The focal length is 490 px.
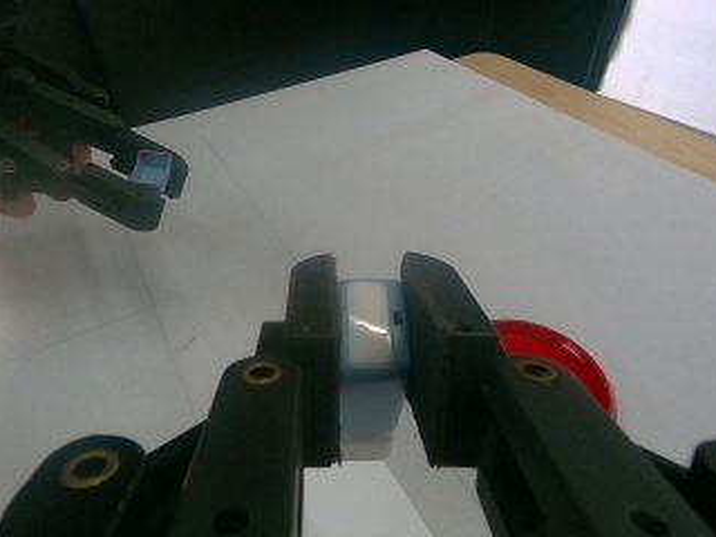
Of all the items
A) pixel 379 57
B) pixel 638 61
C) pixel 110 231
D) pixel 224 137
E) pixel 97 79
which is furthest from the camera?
pixel 638 61

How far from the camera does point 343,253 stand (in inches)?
12.67

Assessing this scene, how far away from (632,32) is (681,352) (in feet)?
5.16

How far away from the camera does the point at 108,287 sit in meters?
0.30

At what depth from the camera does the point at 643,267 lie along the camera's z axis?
307mm

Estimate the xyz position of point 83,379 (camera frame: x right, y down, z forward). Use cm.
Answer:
(-14.7, 6.0, 25.1)

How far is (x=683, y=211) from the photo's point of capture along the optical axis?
13.65 inches

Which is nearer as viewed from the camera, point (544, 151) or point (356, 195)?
point (356, 195)

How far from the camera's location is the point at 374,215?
1.151ft

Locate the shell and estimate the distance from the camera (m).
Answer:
(155,171), 0.239 m

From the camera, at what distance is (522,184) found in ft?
1.23

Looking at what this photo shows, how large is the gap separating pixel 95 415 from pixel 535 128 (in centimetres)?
40.4

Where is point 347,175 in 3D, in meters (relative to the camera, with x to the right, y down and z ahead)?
(-0.009, -0.074, 0.391)

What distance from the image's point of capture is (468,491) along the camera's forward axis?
0.685 feet

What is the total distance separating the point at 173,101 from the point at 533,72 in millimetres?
894

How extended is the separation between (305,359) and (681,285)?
298 mm

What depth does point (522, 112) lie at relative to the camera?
0.46 meters

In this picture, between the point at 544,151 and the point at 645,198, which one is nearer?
the point at 645,198

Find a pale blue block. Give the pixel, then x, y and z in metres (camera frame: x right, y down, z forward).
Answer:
(368, 336), at (0.002, 0.011, 0.081)
